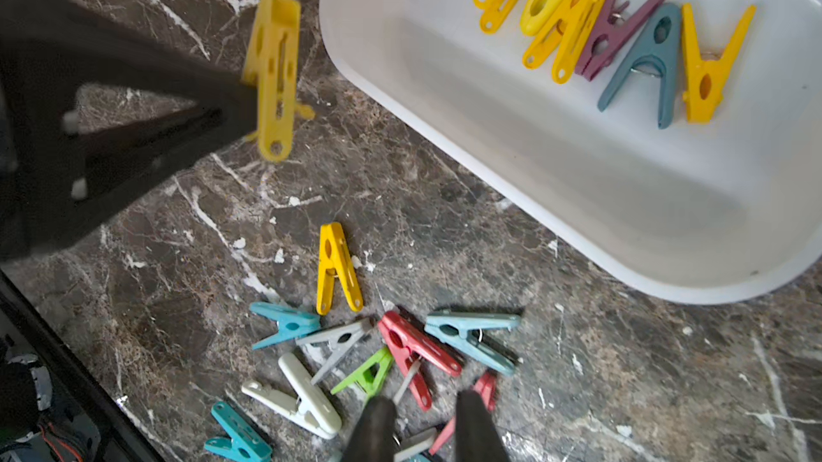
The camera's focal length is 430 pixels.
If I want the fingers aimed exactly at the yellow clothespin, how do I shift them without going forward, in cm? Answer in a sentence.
To center the yellow clothespin on the tool axis, the gripper moves 5.7 centimeters to the left and 4.6 centimeters up.
